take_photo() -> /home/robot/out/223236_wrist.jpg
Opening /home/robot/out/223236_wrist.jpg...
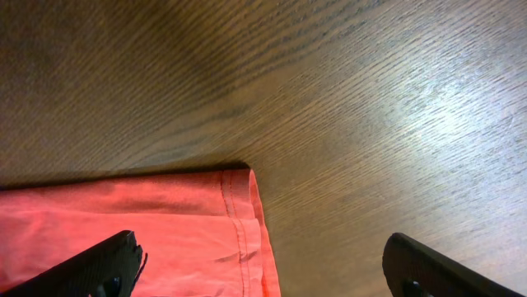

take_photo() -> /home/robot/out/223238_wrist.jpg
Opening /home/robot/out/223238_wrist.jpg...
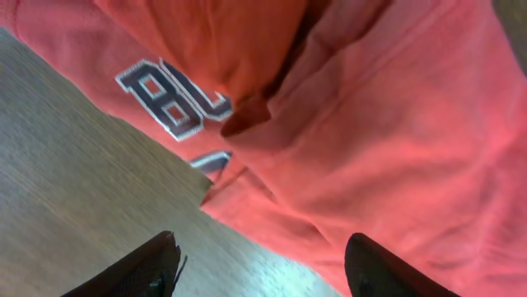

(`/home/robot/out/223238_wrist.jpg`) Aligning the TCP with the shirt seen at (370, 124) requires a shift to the right.
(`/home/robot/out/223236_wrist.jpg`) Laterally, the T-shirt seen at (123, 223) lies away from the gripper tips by 11.0 centimetres left.
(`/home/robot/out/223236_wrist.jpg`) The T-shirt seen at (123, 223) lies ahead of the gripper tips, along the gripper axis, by 9.4 centimetres.
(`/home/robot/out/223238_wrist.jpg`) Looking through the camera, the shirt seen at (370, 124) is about 11.7 centimetres away.
